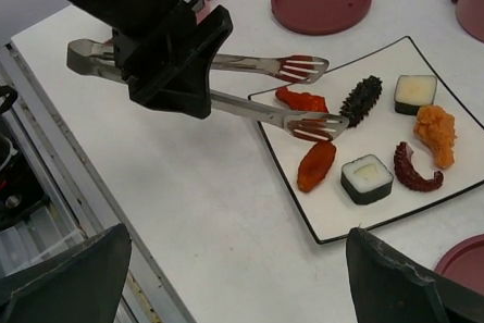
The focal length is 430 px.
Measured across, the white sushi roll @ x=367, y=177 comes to 2 inches.
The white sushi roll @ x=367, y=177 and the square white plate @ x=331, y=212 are 2 inches apart.
